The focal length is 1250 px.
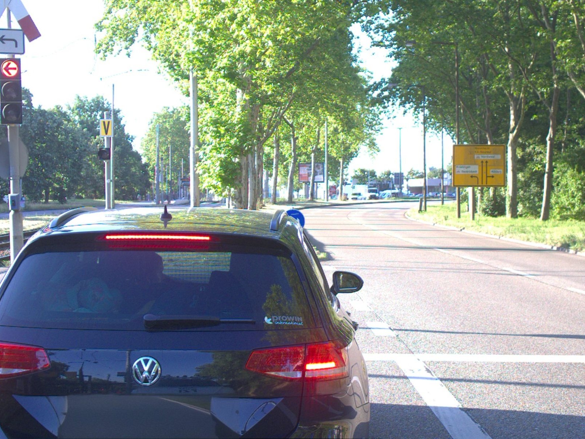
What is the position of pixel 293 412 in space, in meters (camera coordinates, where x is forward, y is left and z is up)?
(4.75, 0.00, -0.72)

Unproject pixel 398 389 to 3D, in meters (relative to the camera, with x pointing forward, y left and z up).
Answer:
(10.12, -0.86, -1.36)

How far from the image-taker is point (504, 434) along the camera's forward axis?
27.1 ft

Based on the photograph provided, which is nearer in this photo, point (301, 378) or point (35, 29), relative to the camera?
point (301, 378)

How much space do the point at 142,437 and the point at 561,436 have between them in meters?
4.19

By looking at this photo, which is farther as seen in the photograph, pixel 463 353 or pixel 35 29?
pixel 35 29

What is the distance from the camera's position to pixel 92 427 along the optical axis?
479cm

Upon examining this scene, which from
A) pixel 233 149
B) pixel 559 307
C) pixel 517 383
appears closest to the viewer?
pixel 517 383

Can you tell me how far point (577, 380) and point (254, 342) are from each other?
6499 millimetres

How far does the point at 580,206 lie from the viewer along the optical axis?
242ft

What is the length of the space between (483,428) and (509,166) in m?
60.1

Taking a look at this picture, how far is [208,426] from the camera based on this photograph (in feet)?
15.5

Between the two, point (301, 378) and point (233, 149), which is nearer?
point (301, 378)

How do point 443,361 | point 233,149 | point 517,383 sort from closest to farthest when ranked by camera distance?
1. point 517,383
2. point 443,361
3. point 233,149

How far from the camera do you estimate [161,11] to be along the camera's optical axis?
5302cm

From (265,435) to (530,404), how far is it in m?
5.12

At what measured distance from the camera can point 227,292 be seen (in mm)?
4828

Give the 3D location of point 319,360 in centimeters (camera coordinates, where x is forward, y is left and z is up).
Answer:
(492, -11, -55)

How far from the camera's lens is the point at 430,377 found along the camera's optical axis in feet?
35.3

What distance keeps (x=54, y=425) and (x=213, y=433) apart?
2.00 ft

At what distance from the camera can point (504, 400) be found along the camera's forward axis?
965 cm

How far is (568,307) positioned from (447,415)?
9.65 metres

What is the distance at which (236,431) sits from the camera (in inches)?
187
